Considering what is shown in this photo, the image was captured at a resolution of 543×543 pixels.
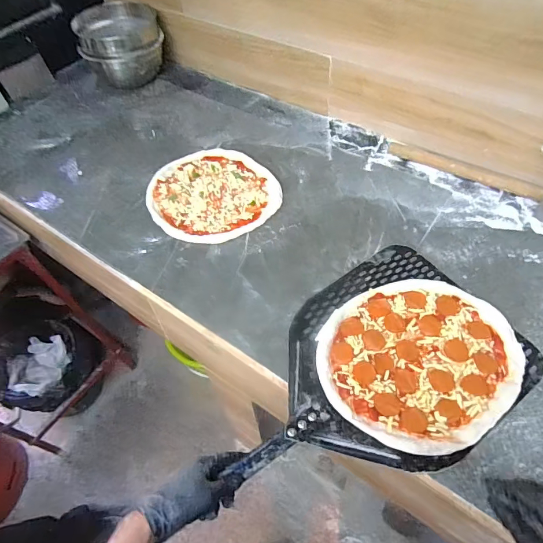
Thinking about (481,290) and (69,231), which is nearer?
(481,290)

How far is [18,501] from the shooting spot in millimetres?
1355

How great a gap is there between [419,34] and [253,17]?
0.46 m

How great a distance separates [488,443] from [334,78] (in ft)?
2.88

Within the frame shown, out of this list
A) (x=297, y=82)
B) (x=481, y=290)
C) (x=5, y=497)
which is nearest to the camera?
(x=481, y=290)

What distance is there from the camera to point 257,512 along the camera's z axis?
4.438 feet

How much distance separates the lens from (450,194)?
91.1 centimetres

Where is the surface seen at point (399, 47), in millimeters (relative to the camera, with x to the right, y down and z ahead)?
(278, -488, 868)

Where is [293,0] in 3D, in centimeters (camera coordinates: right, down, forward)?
(5.2, -65.1, 95.6)

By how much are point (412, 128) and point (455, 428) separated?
27.41 inches

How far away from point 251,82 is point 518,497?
118.7 cm

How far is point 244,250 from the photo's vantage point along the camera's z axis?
32.78 inches

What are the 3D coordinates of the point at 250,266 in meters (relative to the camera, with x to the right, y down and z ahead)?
(-0.045, -0.011, 0.809)

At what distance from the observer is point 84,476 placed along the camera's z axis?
1466 millimetres

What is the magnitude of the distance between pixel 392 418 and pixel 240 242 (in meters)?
0.46

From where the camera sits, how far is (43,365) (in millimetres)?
1466

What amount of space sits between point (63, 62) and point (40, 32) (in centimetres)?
9.8

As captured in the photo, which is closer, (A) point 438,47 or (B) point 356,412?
(B) point 356,412

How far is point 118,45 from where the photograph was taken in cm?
118.3

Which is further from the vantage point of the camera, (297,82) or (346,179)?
(297,82)

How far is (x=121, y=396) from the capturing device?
63.40 inches

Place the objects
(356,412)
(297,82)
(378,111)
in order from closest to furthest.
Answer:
(356,412) < (378,111) < (297,82)

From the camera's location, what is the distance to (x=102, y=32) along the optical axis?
1.18 metres
